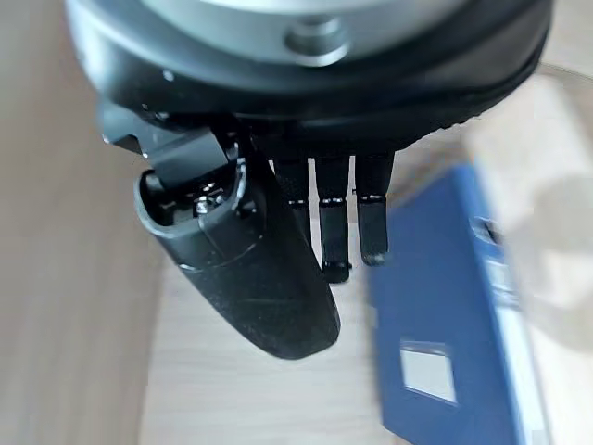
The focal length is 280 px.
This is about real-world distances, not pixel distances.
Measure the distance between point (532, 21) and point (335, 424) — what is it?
46.5 cm

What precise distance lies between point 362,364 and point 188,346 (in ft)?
0.841

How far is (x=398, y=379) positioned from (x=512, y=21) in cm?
40.8

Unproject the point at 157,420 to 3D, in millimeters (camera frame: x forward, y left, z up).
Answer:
(350, 170, -235)

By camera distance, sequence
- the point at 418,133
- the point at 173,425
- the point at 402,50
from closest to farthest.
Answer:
1. the point at 402,50
2. the point at 418,133
3. the point at 173,425

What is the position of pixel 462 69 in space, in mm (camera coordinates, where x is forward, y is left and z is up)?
(46, -27, 26)

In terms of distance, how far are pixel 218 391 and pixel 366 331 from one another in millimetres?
235

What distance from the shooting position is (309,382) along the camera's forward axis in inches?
15.98

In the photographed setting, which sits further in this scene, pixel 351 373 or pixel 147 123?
pixel 351 373

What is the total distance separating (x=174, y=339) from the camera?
378mm

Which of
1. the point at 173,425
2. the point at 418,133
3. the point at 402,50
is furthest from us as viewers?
the point at 173,425

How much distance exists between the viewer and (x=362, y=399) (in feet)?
1.351

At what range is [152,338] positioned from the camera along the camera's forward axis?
14.14 inches

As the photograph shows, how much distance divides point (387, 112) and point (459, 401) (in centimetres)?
31.0

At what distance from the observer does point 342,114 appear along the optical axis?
5.5 cm

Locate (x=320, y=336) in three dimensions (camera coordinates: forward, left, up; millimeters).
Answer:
(78, -7, -29)

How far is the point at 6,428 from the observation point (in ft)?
0.501

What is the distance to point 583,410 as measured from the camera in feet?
0.615

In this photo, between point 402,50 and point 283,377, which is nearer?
point 402,50

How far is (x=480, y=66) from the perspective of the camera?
4.6 cm

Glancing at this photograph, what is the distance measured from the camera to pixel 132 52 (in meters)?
0.043

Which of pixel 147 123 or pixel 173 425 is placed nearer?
pixel 147 123
